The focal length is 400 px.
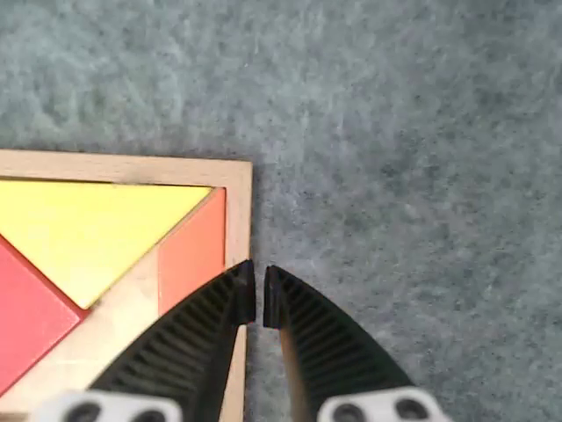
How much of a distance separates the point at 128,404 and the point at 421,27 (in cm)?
15.8

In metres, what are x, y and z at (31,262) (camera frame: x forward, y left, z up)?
(0.154, 0.095, -0.022)

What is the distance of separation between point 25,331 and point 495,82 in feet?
0.69

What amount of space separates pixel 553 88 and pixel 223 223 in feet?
0.47

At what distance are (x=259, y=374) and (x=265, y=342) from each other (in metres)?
0.01

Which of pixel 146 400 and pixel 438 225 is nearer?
pixel 146 400

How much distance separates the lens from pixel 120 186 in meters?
0.15

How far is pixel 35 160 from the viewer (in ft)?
0.50

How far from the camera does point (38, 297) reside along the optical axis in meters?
0.15

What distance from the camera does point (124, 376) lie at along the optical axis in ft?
0.26

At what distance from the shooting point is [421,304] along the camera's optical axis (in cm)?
17.0

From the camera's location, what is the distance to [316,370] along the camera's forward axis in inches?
3.39

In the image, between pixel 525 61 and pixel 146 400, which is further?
pixel 525 61

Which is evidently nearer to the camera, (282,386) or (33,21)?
(33,21)

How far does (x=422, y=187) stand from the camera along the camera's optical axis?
0.538ft

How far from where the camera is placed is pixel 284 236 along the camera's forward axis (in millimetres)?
165

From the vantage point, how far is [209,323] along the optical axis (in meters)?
0.10

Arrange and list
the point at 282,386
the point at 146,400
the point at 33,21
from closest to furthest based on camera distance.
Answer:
the point at 146,400, the point at 33,21, the point at 282,386

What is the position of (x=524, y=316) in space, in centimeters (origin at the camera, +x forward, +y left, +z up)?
(17.2, -10.6, -4.7)

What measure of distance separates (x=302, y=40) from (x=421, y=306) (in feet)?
0.39

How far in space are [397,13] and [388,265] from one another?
100 millimetres

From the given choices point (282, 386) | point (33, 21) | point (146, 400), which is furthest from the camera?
point (282, 386)

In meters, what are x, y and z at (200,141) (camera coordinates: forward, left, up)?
(0.158, 0.030, 0.026)
